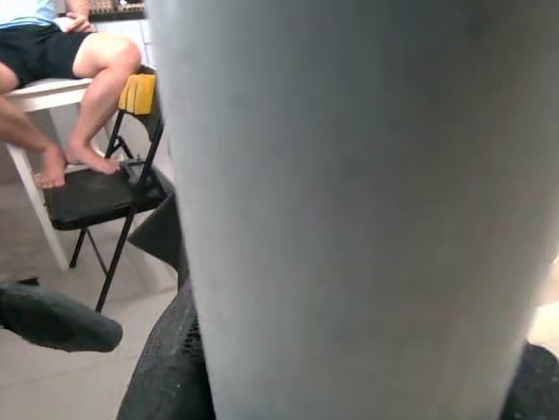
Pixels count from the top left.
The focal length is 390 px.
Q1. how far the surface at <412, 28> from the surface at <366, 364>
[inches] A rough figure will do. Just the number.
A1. 2

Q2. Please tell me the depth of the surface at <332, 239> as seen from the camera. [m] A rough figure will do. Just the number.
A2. 0.05

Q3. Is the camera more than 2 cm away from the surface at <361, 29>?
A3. Yes.

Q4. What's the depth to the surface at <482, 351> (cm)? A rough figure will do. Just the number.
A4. 6

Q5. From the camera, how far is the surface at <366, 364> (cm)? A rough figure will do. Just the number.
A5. 6

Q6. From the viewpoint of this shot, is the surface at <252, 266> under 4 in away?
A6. Yes.

